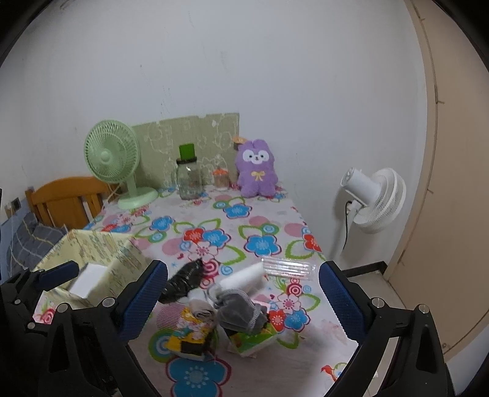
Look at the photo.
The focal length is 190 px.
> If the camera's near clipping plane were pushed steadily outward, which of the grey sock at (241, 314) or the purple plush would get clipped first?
the grey sock
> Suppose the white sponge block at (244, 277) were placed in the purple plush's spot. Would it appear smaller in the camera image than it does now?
yes
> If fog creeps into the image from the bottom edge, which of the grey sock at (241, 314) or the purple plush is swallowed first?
the grey sock
